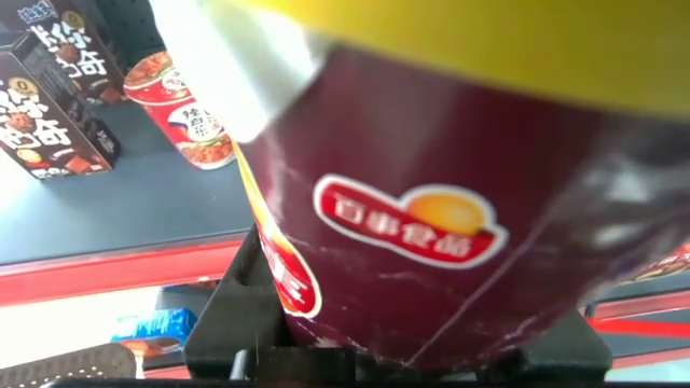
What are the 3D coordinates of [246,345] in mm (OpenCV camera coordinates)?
(-19, 28, 68)

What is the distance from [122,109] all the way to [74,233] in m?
0.19

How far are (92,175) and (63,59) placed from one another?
0.15 meters

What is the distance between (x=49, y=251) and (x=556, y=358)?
422mm

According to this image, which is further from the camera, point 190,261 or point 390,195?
point 190,261

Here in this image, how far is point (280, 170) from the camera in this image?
4.3cm

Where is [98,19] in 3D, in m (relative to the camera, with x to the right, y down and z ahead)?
(-0.286, -0.207, 0.411)

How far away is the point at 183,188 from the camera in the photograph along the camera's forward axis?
38.0cm

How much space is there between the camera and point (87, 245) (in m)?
0.34

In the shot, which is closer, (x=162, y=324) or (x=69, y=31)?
(x=69, y=31)

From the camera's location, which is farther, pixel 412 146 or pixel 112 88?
pixel 112 88

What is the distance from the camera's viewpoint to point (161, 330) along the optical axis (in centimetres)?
59.0

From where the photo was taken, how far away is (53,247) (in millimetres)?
340

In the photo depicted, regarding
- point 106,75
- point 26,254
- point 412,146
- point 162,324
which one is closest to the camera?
point 412,146

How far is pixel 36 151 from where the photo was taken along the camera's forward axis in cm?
37.2

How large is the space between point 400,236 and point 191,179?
1.263 feet

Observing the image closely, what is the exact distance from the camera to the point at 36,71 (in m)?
0.31

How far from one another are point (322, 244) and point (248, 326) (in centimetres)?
3.4

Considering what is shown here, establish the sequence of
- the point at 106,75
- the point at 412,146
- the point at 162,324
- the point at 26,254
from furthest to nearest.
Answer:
the point at 162,324 > the point at 106,75 > the point at 26,254 > the point at 412,146

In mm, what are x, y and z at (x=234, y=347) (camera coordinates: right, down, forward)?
(-21, 29, 68)

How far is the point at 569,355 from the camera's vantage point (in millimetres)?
66

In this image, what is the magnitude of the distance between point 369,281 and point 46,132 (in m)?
0.43

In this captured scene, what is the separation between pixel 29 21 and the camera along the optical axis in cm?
38.3
